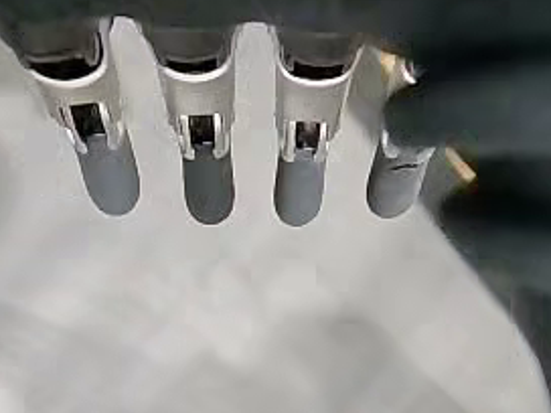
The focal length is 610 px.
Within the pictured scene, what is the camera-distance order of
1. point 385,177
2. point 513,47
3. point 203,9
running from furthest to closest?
point 385,177 → point 203,9 → point 513,47

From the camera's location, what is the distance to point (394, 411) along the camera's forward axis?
69.9cm

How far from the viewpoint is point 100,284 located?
57.2 centimetres

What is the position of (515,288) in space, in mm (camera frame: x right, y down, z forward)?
(28, 10, 72)

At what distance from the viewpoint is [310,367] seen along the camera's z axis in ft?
2.152

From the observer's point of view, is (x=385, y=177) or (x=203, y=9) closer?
(x=203, y=9)

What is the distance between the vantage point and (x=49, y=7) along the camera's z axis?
92mm

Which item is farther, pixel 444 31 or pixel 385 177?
pixel 385 177

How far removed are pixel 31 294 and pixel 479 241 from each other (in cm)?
54.3

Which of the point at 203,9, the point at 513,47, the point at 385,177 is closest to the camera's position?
the point at 513,47

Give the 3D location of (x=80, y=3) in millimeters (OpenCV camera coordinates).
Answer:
(-28, -28, 92)

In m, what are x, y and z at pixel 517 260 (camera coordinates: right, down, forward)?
(0.026, 0.006, 0.066)

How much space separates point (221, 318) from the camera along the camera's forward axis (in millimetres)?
618

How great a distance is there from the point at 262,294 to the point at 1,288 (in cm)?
25.1

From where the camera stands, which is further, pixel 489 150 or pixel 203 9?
pixel 203 9

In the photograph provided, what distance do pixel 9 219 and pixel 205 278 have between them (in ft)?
0.618

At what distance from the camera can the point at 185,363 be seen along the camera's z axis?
1.980 ft

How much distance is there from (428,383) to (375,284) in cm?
14.7

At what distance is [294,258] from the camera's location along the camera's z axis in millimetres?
650

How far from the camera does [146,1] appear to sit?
0.297 ft

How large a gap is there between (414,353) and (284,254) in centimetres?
20.8

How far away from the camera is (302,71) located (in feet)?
0.471

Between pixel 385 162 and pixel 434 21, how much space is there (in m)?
0.085
